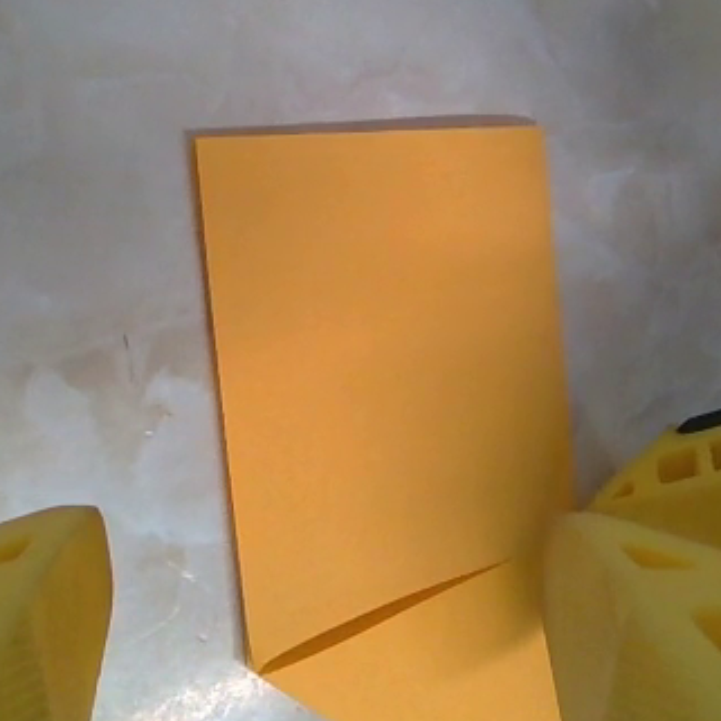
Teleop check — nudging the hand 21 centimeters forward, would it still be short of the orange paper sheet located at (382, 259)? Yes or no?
no
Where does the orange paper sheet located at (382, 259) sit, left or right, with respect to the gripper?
right
